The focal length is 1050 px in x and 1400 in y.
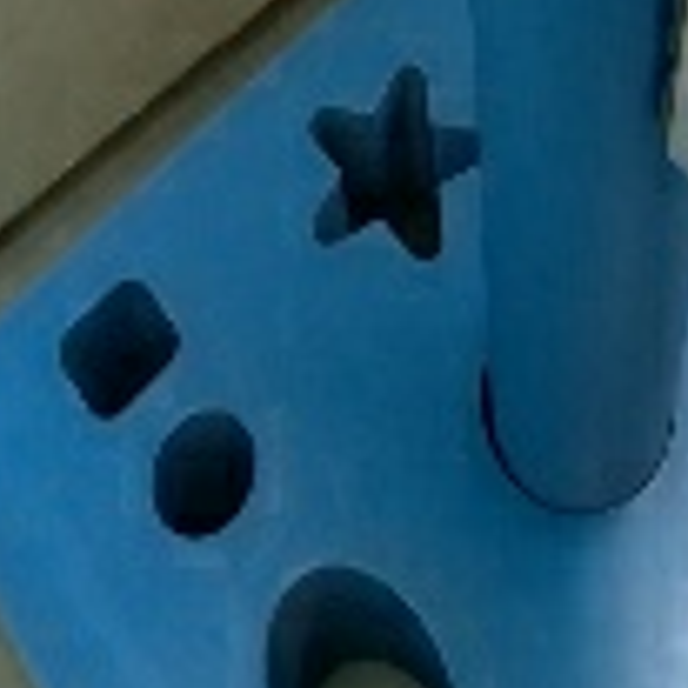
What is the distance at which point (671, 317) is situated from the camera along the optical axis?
175 mm

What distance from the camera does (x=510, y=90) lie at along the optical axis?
142 mm

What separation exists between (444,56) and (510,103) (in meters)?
0.137

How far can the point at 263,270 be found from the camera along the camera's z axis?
25.8 centimetres

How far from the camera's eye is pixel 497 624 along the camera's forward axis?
0.218 metres

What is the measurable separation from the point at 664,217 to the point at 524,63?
32 mm

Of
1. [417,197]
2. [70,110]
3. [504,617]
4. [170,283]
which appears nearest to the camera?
[504,617]

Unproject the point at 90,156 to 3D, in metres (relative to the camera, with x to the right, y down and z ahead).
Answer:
(-0.077, -0.044, 0.338)

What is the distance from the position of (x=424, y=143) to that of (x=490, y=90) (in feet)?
0.472

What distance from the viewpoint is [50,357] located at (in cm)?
25.8

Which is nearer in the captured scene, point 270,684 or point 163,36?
point 270,684

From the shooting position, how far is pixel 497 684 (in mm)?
213

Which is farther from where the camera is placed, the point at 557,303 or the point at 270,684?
the point at 270,684

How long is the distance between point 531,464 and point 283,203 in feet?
0.282

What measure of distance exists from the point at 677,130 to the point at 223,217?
6.02 inches

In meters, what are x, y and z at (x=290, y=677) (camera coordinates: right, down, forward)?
(-0.011, 0.055, 0.243)

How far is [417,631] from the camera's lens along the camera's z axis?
23.0 cm

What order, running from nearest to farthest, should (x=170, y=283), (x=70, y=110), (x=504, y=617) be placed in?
(x=504, y=617)
(x=170, y=283)
(x=70, y=110)

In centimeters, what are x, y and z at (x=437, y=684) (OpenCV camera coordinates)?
(2.1, 5.7, 23.9)

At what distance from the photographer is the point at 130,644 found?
0.229 m

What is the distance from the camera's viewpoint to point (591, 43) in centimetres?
12.7

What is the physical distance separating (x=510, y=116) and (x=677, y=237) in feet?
0.110

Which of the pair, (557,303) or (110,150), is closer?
(557,303)
